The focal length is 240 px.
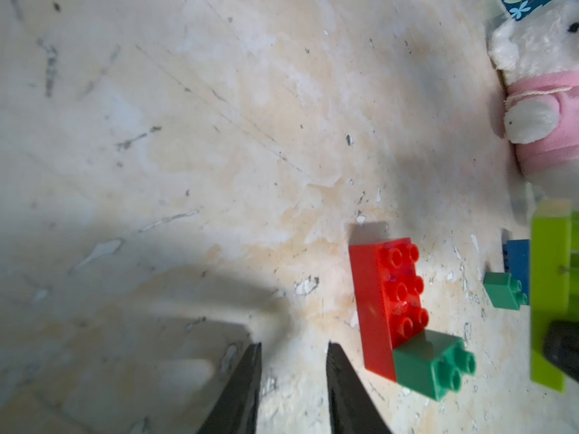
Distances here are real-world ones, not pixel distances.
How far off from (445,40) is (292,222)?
27.9cm

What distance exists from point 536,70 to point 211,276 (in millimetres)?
453

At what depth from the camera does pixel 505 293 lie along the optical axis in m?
0.22

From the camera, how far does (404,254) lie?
0.425 ft

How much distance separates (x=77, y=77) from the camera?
8.1 centimetres

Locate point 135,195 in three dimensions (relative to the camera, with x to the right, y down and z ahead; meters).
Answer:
(-0.053, -0.007, 0.085)

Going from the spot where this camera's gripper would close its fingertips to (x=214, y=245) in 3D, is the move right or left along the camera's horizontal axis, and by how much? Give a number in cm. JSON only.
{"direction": "left", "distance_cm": 3.3}

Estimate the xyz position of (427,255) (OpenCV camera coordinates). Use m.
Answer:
(0.105, 0.027, 0.180)

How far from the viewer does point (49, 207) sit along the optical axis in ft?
0.24

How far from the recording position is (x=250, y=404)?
0.224ft

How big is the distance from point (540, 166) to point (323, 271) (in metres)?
0.37

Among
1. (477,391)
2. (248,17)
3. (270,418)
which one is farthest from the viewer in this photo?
(477,391)

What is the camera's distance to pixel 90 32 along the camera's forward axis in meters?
0.09

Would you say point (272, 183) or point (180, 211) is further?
point (272, 183)

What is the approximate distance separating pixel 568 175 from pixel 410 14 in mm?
271

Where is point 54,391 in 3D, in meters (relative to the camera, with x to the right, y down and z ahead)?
(-0.065, 0.046, 0.069)

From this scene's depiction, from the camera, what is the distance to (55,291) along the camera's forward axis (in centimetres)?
7.2

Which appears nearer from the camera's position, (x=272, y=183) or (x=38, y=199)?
(x=38, y=199)

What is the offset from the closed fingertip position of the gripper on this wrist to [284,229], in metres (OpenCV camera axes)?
(-0.006, -0.046, 0.020)

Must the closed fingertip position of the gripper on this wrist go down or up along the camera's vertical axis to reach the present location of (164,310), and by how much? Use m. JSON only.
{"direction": "up", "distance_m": 0.021}

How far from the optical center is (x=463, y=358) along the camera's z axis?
110mm

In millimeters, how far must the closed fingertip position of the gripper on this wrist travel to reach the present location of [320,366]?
29

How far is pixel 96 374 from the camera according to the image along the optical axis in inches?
2.91

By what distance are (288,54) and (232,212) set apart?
3.50 inches

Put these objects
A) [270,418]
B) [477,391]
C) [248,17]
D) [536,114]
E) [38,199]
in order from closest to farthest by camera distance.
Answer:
[38,199]
[270,418]
[248,17]
[477,391]
[536,114]

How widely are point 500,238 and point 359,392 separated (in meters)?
0.30
